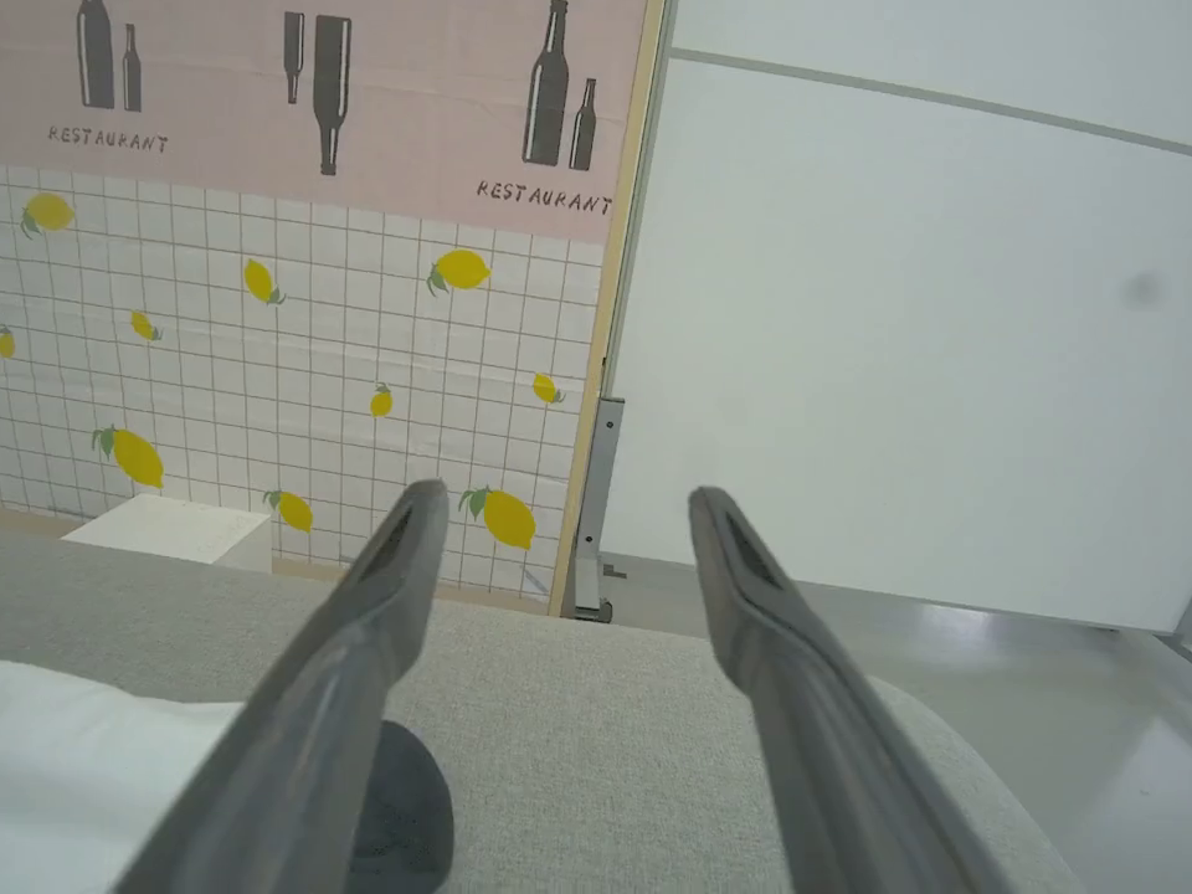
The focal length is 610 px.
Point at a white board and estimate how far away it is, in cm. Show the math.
Location: (979, 324)
Opposite edges: (936, 600), (1013, 119)
Size in pixels = sqrt((1013 - 936)^2 + (600 - 119)^2) = 487 px
Actual size: about 84.4 cm
Distance = focal length * actual size / size in pixels = 610 * 84.4 / 487 = 105.7 cm
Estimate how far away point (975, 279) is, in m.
0.986
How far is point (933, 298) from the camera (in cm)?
99.9
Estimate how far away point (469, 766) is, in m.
0.305
